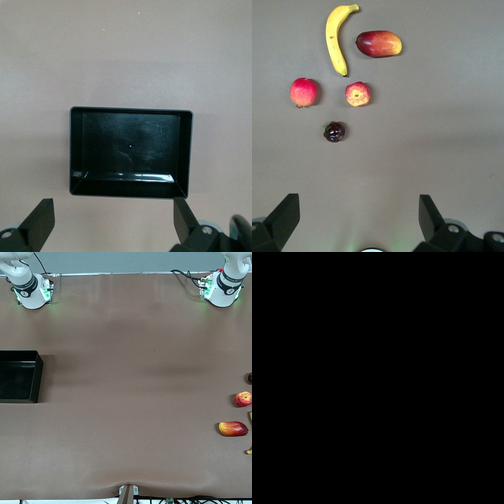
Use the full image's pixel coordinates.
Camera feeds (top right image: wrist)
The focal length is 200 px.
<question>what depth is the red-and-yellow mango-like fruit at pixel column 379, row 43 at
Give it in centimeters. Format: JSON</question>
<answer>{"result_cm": 52.4}</answer>
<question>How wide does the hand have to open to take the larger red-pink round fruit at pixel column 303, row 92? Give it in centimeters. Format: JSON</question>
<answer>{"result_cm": 7.4}</answer>
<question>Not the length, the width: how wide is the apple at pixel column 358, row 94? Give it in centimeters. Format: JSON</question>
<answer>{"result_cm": 6.7}</answer>
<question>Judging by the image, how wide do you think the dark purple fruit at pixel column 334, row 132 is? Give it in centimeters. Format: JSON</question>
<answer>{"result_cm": 5.8}</answer>
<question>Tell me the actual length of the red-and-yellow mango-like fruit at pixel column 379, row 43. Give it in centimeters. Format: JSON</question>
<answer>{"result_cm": 11.8}</answer>
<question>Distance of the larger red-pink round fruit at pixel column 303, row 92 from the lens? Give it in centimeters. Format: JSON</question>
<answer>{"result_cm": 55.0}</answer>
